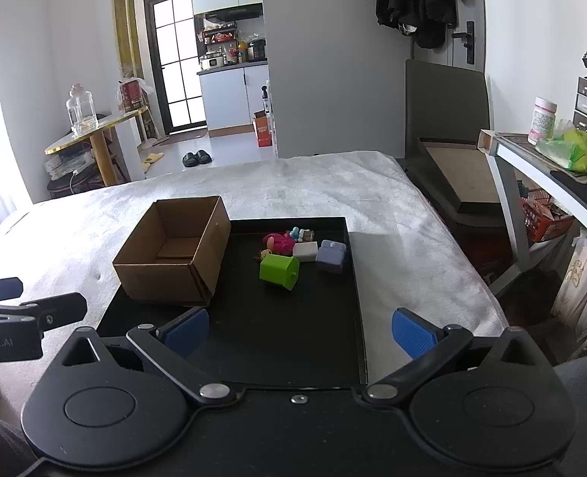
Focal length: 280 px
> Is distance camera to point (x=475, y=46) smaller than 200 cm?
Yes.
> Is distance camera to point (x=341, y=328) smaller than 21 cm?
No.
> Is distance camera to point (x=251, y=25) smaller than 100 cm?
No.
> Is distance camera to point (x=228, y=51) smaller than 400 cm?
Yes.
